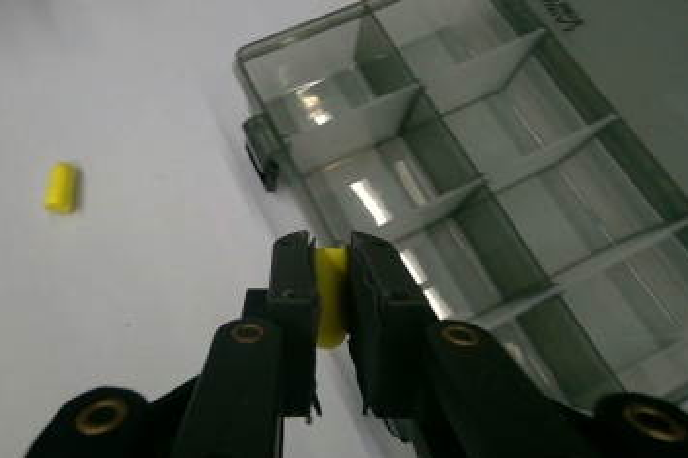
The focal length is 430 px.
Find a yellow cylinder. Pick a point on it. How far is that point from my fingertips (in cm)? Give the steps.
Where the fingertips would meet: pixel (319, 258), depth ≈ 11.2 cm
Yellow cylinder: pixel (57, 203), depth ≈ 19.9 cm
Ahead = object depth - fingertip depth = 19.9 - 11.2 = 8.7 cm
Right of the fingertips ≈ -11.7 cm
Down from the fingertips ≈ -2.1 cm
Total distance = √(ahead² + right² + down²) = √(8.7² + (-11.7)² + (-2.1)²) = 14.7 cm
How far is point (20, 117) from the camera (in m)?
0.228
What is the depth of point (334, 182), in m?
0.209
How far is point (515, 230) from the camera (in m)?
0.158
